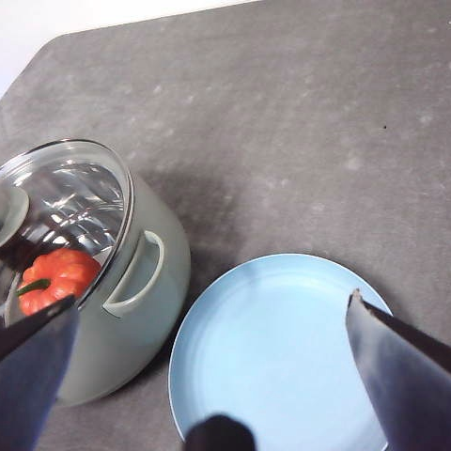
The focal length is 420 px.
the side handle @ (135, 274) distance along gripper axis (m) ... 0.193
the side handle @ (135, 274) lateral offset from jaws (m) ... 0.063 left
